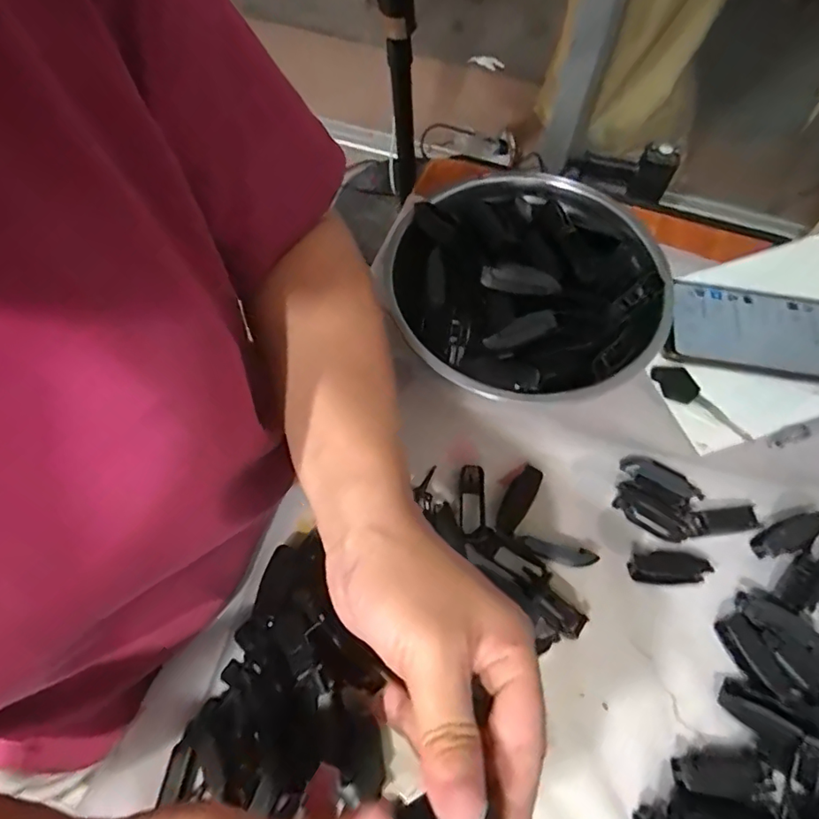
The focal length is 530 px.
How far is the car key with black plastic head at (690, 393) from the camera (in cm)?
39.7
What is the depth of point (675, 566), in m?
0.337
